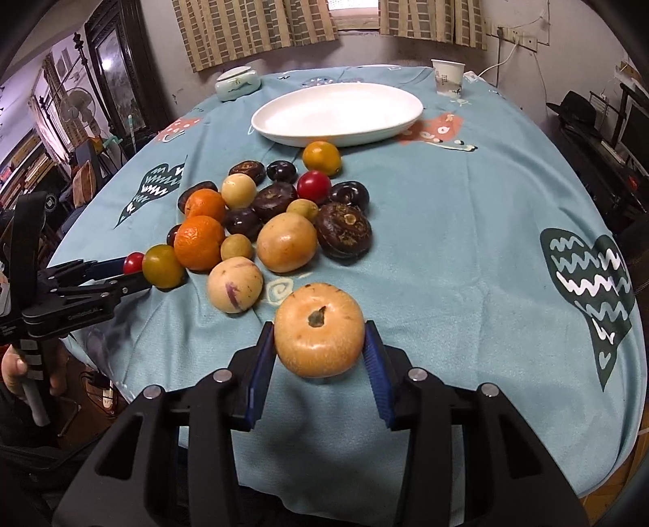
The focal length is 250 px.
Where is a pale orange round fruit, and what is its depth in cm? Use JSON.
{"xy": [319, 339], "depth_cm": 10.4}
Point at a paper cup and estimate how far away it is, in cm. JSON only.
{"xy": [447, 77], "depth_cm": 33.9}
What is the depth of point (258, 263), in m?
0.192
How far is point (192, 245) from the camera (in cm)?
17.4
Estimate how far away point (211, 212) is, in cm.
20.7
